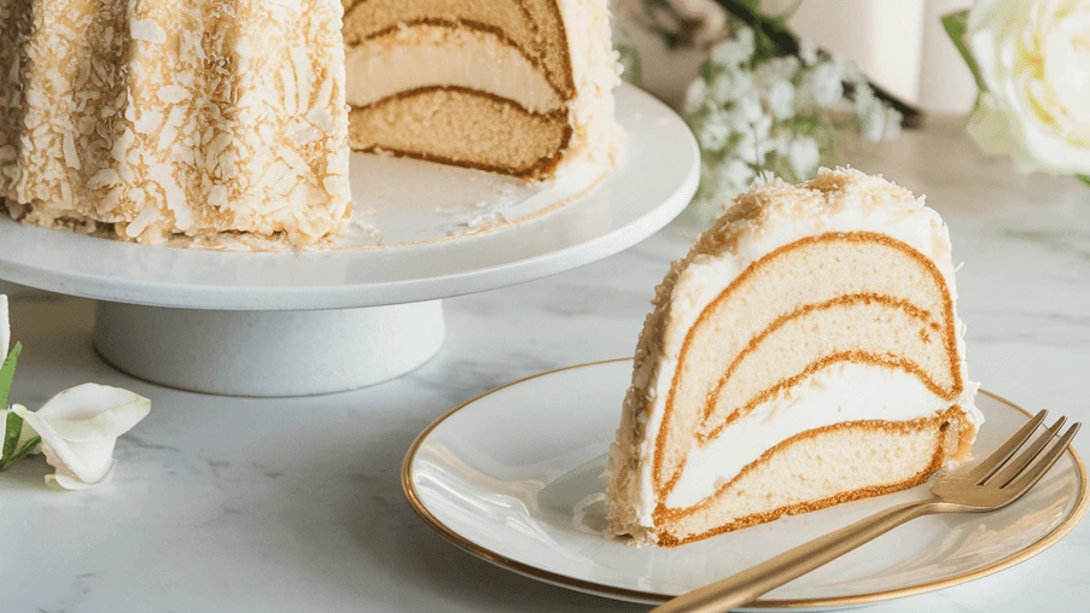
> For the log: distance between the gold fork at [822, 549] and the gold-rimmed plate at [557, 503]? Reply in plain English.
They're about 8.5 cm apart.
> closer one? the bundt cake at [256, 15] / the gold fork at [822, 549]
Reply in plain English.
I'd say the gold fork.
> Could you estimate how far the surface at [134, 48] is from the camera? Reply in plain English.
About 81.8 cm from the camera.
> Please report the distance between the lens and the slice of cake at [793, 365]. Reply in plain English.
That's 72.9 cm.
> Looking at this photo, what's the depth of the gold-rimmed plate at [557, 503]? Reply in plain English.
Depth: 71.9 cm.
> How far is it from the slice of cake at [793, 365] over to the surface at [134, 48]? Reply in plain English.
Best guess: 24.3 cm.
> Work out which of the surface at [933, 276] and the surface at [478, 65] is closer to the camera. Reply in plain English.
That's the surface at [933, 276].
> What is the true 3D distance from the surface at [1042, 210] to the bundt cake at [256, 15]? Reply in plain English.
Around 42.9 cm.
